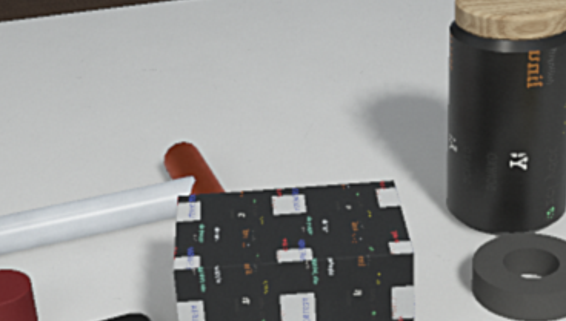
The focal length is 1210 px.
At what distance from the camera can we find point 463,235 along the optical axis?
765 mm

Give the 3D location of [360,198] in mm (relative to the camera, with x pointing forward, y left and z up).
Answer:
(673, -43, -21)

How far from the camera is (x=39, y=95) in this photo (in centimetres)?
99.8

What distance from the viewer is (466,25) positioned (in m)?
0.712

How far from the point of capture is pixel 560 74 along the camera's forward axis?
2.336 ft

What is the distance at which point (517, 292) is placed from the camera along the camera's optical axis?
67.1cm

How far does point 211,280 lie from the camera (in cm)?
62.1

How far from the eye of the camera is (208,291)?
0.624m

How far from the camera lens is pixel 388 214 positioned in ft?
2.154

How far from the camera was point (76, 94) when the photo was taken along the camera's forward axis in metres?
0.996
